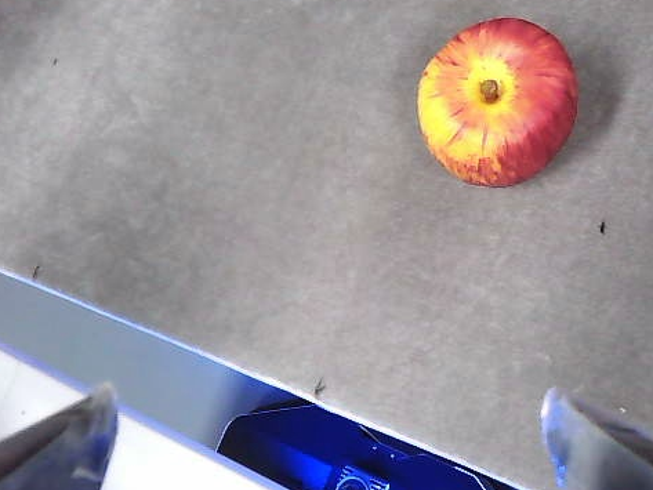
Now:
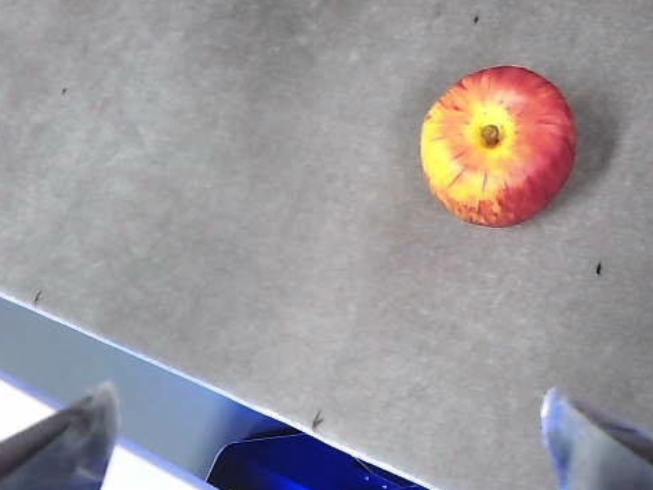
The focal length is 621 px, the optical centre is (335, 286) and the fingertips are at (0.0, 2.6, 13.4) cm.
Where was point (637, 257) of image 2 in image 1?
[641, 214]
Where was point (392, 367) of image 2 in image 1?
[394, 333]
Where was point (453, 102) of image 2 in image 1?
[451, 57]
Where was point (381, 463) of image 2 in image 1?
[385, 428]
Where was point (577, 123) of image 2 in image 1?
[579, 77]
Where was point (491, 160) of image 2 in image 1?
[491, 116]
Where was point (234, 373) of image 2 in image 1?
[234, 342]
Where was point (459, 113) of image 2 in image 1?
[457, 69]
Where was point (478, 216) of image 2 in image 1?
[478, 175]
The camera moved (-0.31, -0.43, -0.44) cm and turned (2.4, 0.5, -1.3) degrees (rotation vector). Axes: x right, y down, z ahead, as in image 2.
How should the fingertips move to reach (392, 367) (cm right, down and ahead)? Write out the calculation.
Same point in image 1: (394, 333)
Lens distortion: small
Corrected for the turn = (394, 333) rotated by (-2.4, -0.5, 1.3) degrees = (387, 360)
Parallax in y = 360 − 367 = -7 px, too small to triangulate
Depth ≈ 32.7 cm
Right of the camera = (x − centre x) × depth / focal length = (392 − 335) × 32.7 / 621 = 3.0 cm
Down from the camera = (y − centre y) × depth / focal length = (367 − 286) × 32.7 / 621 = 4.3 cm
From the fingertips = (right, down, depth) − fingertips = (3.0, 4.3, 32.7) − (0.0, 2.6, 13.4) = (3.0, 1.7, 19.3) cm
Would closing now pinch that exact spot? no
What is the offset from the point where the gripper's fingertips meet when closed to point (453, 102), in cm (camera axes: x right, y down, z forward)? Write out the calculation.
Same point in image 1: (451, 57)
Lens distortion: small
Corrected for the turn = (451, 57) rotated by (-2.4, -0.5, 1.3) degrees = (449, 89)
Parallax in y = 89 − 102 = -13 px
Pixels from centre = 89 − 286 = -197 px
Depth = (focal length × move down − pixels from centre × move ahead) / parallax = (621 × (-0.43) − (-197) × (-0.44)) / (-13) = (-267.03 − 86.68) / (-13) = -353.71 / (-13) = 27.2 cm
Right of the camera = (x − centre x) × depth / focal length = (453 − 335) × 27.2 / 621 = 5.2 cm
Down from the camera = (y − centre y) × depth / focal length = (102 − 286) × 27.2 / 621 = -8.1 cm
From the fingertips = (right, down, depth) − fingertips = (5.2, -8.1, 27.2) − (0.0, 2.6, 13.4) = (5.2, -10.7, 13.8) cm
Would closing now pinch that exact spot? no
